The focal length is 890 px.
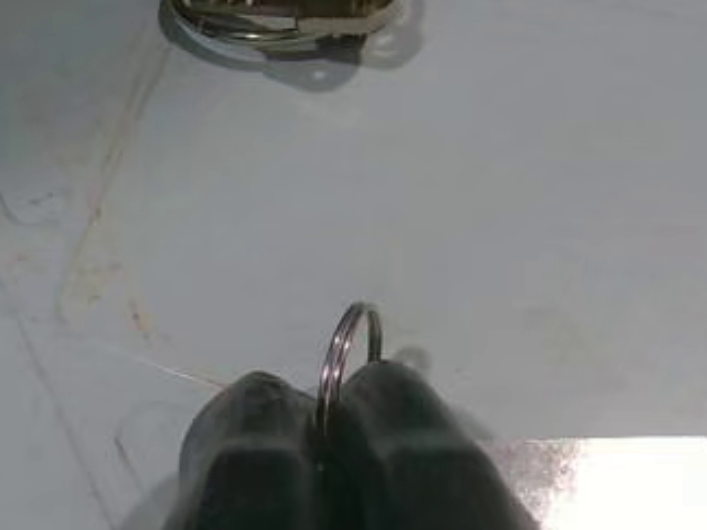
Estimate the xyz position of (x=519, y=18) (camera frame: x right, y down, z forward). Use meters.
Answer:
(0.028, -0.043, 0.164)

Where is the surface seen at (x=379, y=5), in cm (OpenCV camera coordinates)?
(0.4, -4.4, 15.9)

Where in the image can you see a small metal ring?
(346, 349)

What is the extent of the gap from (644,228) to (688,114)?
2.6cm

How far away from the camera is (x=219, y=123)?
0.149 metres

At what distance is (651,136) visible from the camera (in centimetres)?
14.8

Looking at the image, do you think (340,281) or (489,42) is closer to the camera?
(340,281)

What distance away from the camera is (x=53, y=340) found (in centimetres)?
12.0

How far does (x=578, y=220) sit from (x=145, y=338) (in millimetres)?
66

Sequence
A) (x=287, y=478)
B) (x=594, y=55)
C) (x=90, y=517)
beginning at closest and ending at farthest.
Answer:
1. (x=287, y=478)
2. (x=90, y=517)
3. (x=594, y=55)

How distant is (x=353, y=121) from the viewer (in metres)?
0.150

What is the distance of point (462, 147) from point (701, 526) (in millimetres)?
68

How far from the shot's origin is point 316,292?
12.8 centimetres

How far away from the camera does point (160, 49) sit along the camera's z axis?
16.0cm

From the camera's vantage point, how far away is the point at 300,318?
12.4 centimetres

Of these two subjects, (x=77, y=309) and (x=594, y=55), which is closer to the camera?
(x=77, y=309)

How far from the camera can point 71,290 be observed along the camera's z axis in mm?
126
